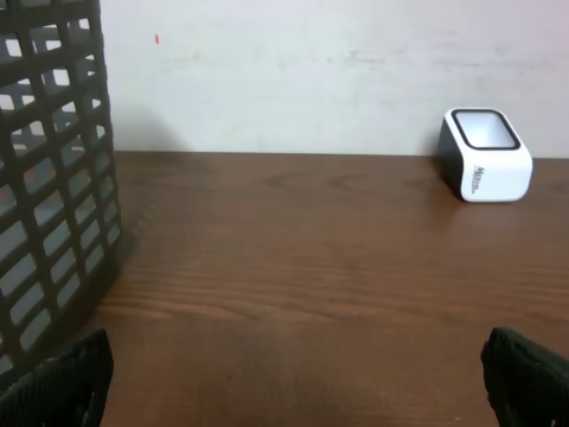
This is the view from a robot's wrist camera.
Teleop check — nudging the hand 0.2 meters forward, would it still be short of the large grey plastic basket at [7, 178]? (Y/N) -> N
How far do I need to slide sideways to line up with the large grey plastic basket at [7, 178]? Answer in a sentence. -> Centering the tool tip on the large grey plastic basket at [7, 178] calls for a sideways translation of 0.146 meters to the left.
